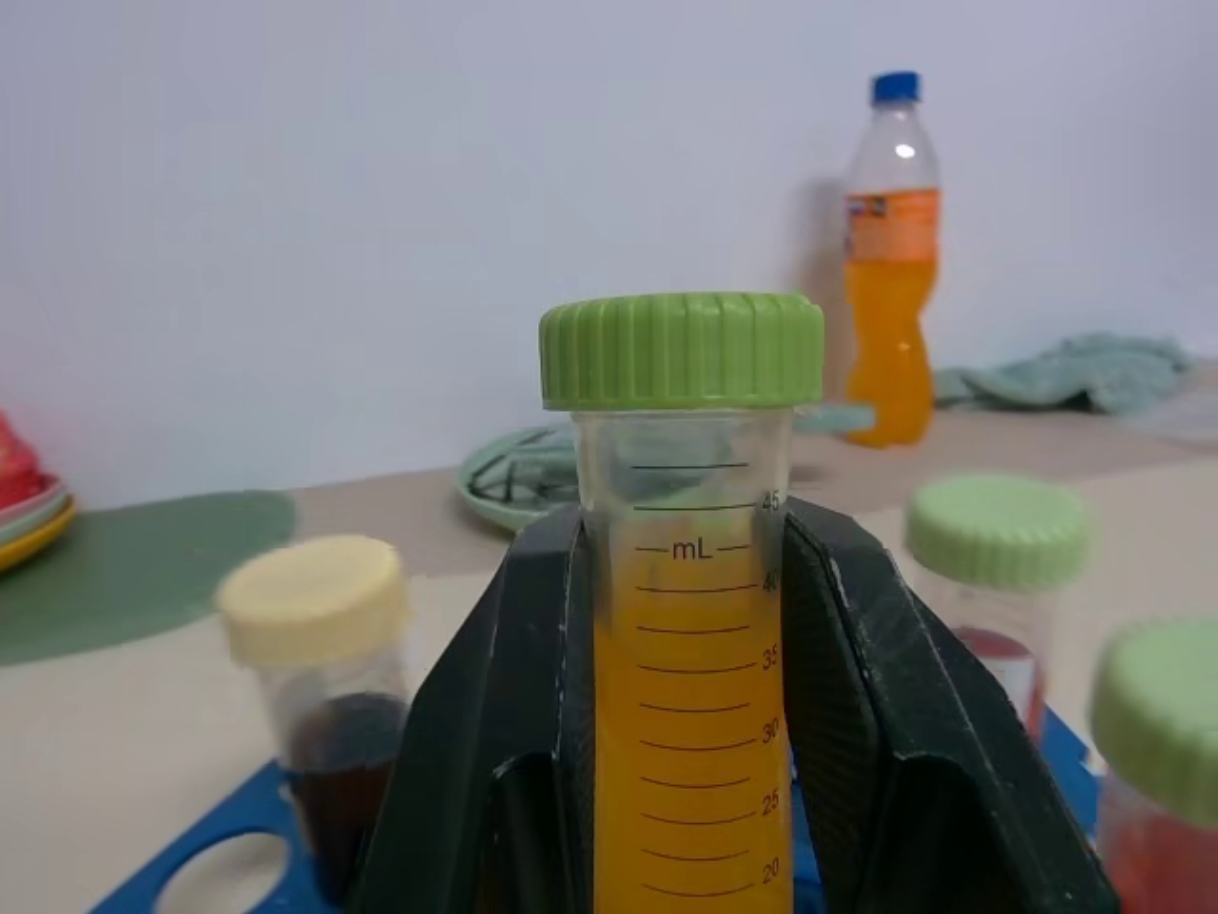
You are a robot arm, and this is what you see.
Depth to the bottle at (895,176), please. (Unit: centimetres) 50.5
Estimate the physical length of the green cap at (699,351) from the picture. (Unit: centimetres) 3.3
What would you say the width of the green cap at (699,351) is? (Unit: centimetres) 1.2
